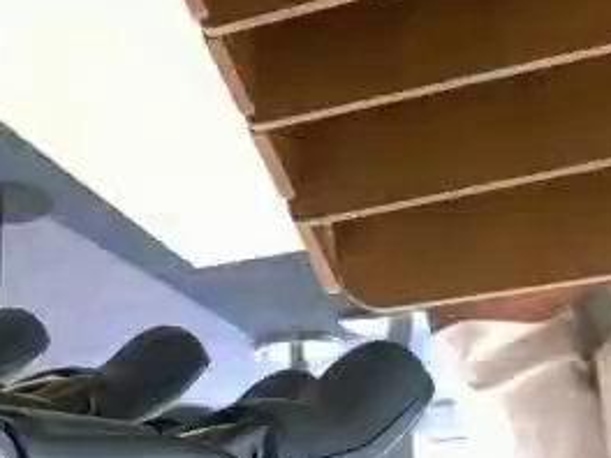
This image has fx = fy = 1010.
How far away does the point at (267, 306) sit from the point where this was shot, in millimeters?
Around 3595mm.
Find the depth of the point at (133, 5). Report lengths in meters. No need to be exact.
About 0.35m.
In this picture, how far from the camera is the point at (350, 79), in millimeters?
201mm.
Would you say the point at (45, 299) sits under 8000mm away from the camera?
yes
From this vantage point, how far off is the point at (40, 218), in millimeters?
It's about 2554mm away.
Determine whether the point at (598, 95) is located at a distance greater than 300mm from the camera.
no
